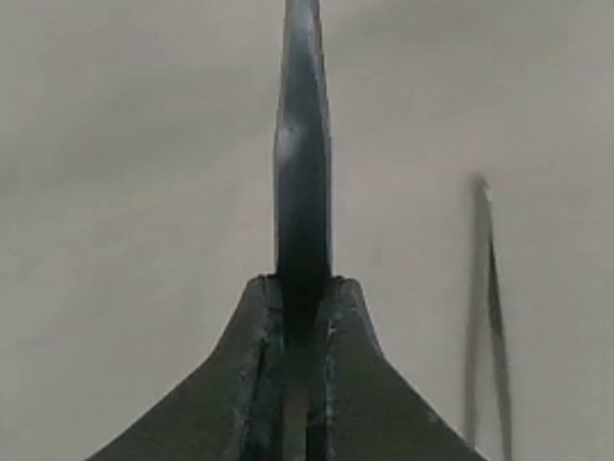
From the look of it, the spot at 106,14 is 24.1 cm from the camera.
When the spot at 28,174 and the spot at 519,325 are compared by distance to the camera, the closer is the spot at 28,174.
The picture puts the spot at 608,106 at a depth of 28.1 cm.
